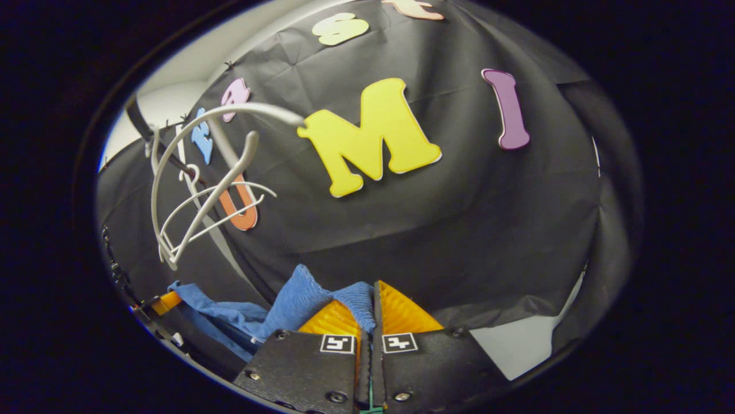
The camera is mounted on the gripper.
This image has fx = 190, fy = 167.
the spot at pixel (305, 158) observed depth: 0.53 metres
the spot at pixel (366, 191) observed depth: 0.54 metres
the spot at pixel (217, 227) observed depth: 0.81 metres
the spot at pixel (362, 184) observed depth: 0.53 metres
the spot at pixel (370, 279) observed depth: 0.72 metres
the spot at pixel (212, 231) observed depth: 0.77 metres
